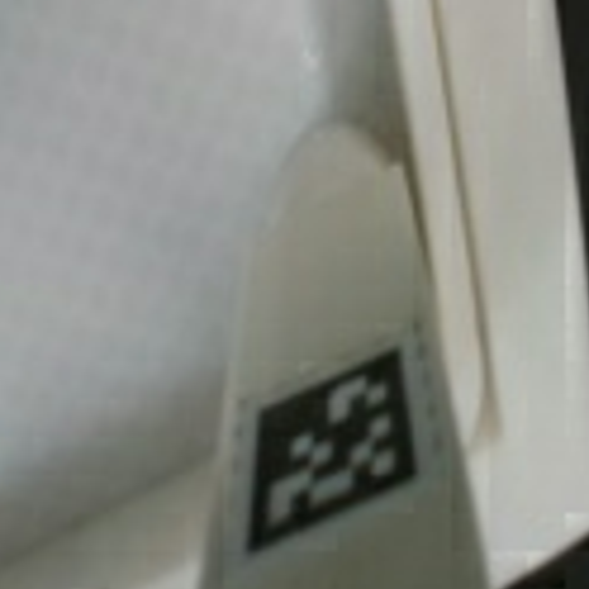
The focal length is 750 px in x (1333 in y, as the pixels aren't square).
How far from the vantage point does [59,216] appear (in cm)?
17.3

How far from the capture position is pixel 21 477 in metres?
0.19

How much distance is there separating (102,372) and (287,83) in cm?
5.8

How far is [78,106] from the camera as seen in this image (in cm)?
16.7

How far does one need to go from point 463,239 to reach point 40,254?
0.09m

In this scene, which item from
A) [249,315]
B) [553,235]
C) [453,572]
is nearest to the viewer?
[453,572]

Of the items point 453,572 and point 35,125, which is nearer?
point 453,572

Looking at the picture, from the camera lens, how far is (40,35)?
16.4 cm

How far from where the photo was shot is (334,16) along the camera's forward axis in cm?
16.3

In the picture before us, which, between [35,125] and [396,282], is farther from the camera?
[35,125]

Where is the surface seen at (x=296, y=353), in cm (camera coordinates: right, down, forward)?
(0.0, 0.5, 11.1)

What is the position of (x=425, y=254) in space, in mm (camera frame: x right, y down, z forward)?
(26, -5, 147)

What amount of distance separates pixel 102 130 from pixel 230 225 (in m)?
0.03

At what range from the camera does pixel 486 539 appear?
0.524 feet

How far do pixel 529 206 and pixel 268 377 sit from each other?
0.207 feet

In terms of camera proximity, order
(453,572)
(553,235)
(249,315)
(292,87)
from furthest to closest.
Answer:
(292,87) → (553,235) → (249,315) → (453,572)

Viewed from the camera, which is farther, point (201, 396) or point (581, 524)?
point (201, 396)

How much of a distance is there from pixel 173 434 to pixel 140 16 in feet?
0.18

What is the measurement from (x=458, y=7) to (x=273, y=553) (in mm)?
75

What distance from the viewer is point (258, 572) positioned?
8.6 cm

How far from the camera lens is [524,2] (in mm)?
136

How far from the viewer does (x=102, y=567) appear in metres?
0.18

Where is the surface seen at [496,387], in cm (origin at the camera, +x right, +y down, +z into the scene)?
(4.2, 1.1, 15.3)
